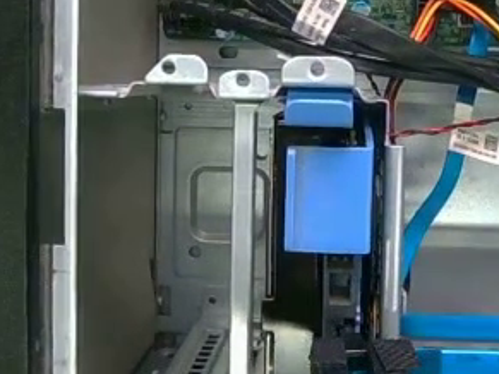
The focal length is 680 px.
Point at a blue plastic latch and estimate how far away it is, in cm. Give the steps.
Position in the image: (328, 180)
Edge pixels: (329, 148), (329, 253)
Apparent size = 253 - 148 = 105 px
Physical size ~ 2.6 cm
Distance from the camera = focal length * physical size / apparent size = 680 * 2.6 / 105 = 16.8 cm
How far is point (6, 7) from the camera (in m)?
0.15
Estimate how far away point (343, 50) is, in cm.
24.4
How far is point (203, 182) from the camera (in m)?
0.32
